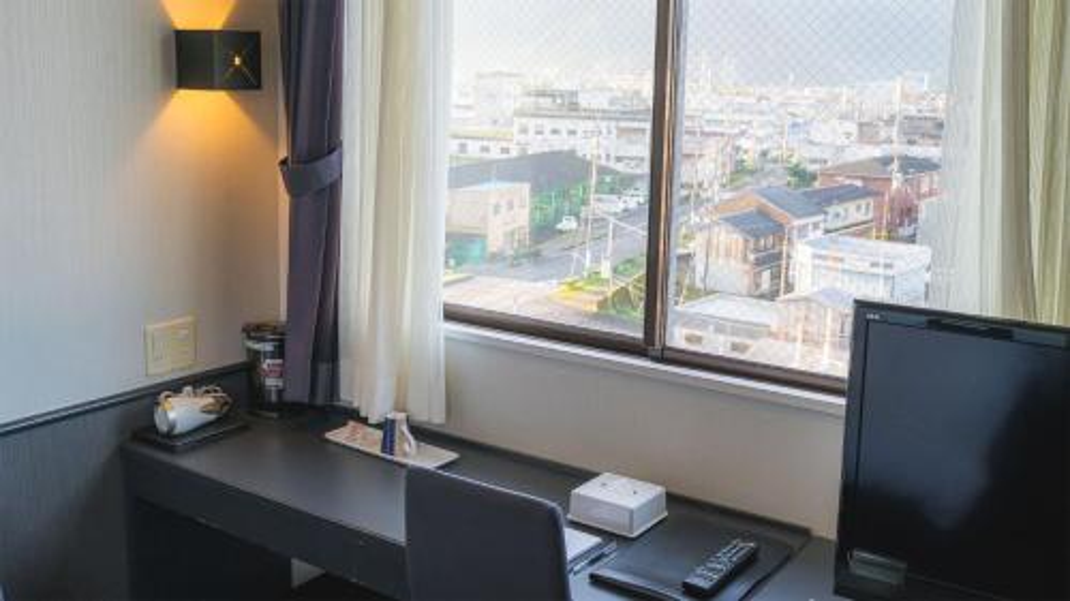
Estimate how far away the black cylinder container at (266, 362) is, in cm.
299.6
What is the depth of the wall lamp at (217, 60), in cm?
276.2
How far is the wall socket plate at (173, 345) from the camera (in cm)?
288.3
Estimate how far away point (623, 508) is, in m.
2.365
